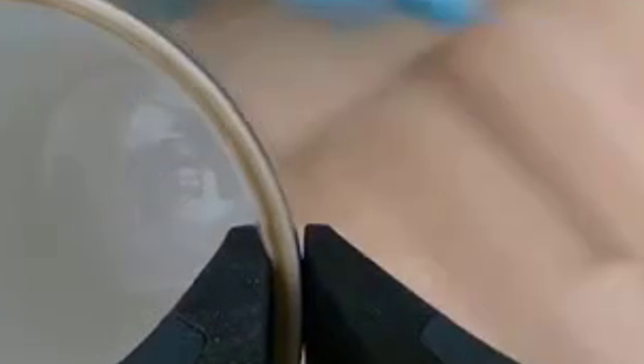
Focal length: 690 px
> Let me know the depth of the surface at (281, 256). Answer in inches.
Around 3.8 in
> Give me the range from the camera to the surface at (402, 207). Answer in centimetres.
Around 43.5 cm
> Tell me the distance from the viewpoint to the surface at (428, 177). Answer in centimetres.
Around 43.4 cm
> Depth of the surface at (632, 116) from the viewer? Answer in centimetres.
Around 42.8 cm
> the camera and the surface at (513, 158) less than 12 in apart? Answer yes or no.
No
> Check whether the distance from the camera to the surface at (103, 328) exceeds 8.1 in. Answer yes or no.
No
